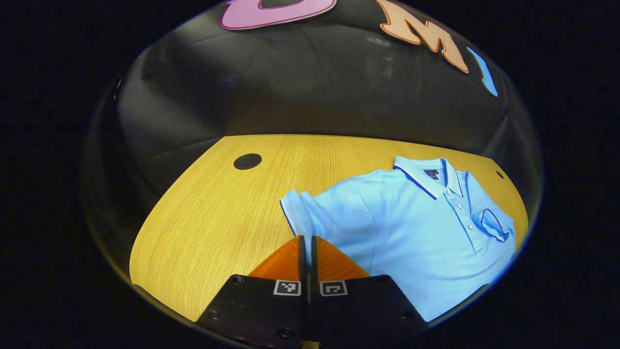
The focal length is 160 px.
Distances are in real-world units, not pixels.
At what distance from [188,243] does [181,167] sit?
385mm

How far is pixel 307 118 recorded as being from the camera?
334mm

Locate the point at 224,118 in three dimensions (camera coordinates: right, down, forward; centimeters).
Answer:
(-21.4, -17.1, 32.6)

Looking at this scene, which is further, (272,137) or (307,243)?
(272,137)

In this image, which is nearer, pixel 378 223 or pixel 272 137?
pixel 378 223

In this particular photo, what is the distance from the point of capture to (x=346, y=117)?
0.325m

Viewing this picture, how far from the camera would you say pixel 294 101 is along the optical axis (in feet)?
0.989

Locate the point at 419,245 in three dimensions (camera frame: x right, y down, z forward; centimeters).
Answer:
(12.7, 8.8, 12.9)

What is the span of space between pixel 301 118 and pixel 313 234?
0.291m

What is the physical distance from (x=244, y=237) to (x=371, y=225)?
0.144m

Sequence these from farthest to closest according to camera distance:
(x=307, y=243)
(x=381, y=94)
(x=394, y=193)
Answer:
1. (x=381, y=94)
2. (x=394, y=193)
3. (x=307, y=243)

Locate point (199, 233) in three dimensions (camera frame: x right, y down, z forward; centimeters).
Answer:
(-13.5, 7.8, 14.4)

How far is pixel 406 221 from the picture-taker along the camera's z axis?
6.28 inches

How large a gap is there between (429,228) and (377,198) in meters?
0.090

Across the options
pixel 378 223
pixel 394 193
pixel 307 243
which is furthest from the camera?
pixel 394 193

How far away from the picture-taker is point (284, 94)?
28.9 cm

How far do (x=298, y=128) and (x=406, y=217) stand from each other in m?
0.312

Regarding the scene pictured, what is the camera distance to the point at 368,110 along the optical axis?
12.07 inches

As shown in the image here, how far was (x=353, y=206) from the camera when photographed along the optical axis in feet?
0.602

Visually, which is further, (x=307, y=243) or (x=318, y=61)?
(x=318, y=61)

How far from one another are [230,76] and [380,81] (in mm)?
333

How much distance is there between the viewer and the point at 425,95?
246 mm

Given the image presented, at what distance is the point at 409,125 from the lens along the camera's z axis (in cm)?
31.9
